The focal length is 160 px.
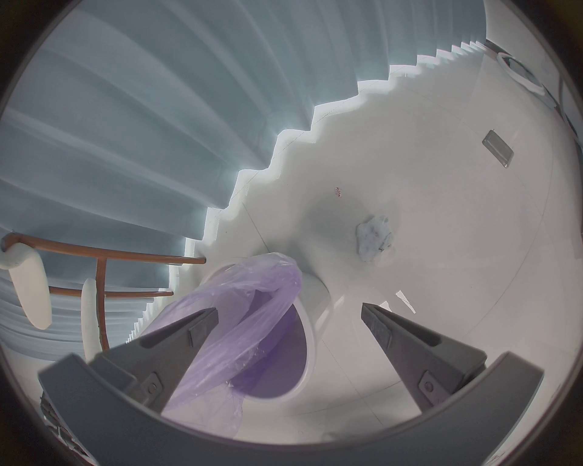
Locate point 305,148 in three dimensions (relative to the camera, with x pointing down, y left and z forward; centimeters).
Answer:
(-29.0, -5.0, 49.4)

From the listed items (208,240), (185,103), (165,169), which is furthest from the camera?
(208,240)

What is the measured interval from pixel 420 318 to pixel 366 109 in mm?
653

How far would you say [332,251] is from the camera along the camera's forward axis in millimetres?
407

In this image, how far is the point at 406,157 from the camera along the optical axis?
36.1 cm

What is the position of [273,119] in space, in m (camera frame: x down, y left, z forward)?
(-0.385, 0.058, 0.458)

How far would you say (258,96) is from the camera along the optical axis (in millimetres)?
360

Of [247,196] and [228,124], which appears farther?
[247,196]

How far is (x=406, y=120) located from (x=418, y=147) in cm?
11.8

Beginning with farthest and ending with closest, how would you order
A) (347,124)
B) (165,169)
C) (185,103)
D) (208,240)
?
1. (208,240)
2. (347,124)
3. (165,169)
4. (185,103)

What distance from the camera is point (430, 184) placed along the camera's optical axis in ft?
1.066

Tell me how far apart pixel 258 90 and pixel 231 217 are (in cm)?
41.9

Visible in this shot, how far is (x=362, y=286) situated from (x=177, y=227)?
62.5 cm

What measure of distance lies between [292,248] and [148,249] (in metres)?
0.505

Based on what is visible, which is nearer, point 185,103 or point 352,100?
point 185,103

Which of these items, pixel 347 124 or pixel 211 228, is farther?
pixel 211 228

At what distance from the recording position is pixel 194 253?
603mm

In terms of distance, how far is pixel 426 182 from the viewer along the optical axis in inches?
13.01

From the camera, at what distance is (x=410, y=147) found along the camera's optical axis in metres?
0.360

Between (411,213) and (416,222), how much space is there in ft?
0.086

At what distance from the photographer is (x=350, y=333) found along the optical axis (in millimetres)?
333

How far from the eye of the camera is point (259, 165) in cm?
50.3

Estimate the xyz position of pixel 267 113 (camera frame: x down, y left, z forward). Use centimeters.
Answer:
(-38.9, 7.4, 43.0)
